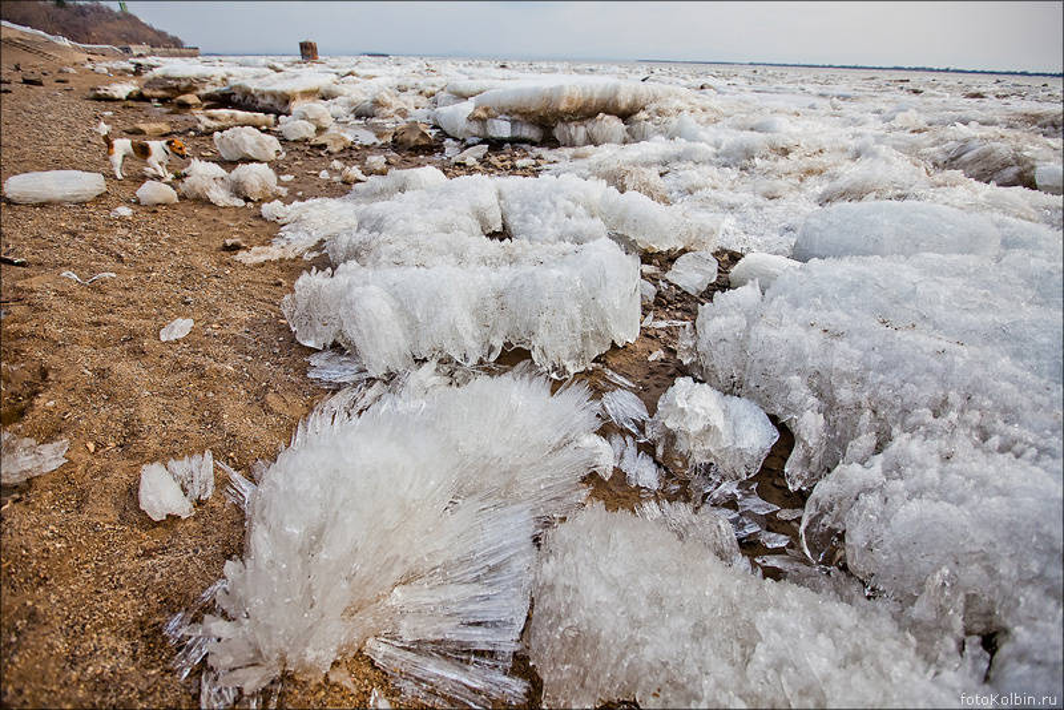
Can u tell how long the ice at [474, 307] is
Round it.
about 4 ft
Could you estimate how far the broken ice chunk at [893, 232] is from the camera? Round it.
about 7 ft
